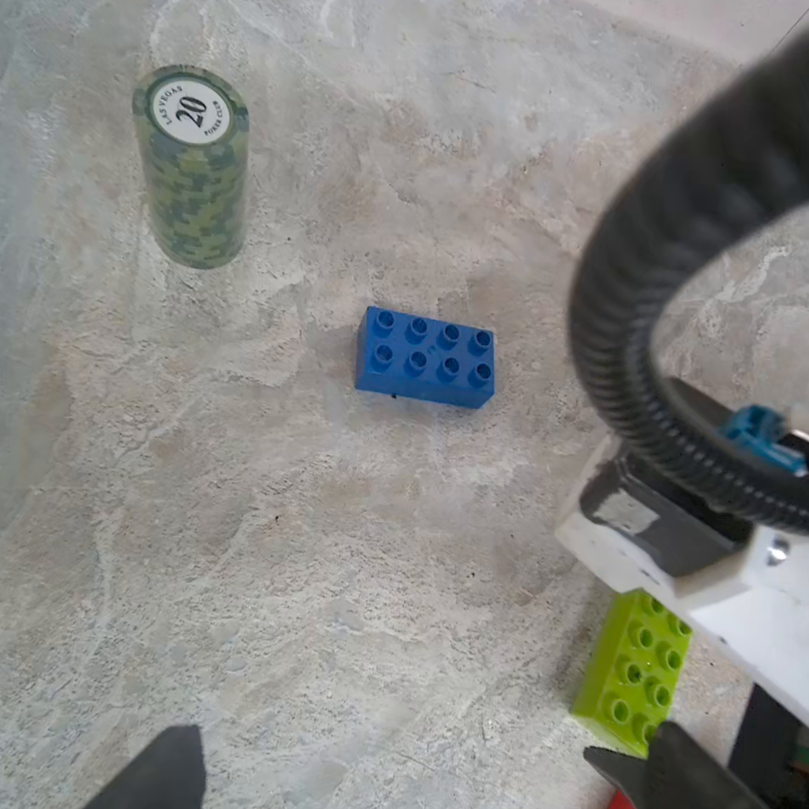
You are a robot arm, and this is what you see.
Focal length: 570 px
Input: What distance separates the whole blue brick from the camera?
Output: 253 millimetres
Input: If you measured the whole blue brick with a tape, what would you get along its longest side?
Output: 65 millimetres
